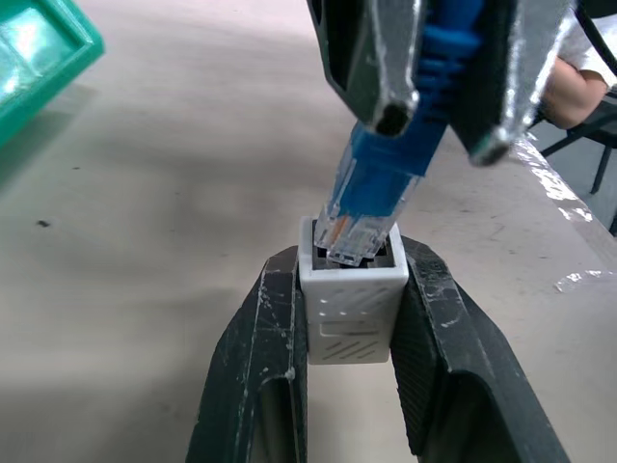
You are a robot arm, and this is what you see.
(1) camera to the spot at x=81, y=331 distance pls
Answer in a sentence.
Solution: The camera is separated from the spot at x=81, y=331 by 9.8cm.
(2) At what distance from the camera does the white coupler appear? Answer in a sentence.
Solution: Relative to the camera, the white coupler sits at a depth of 8.0cm.
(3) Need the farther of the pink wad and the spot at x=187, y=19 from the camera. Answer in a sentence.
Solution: I can't tell, because I don't see any pink wad.
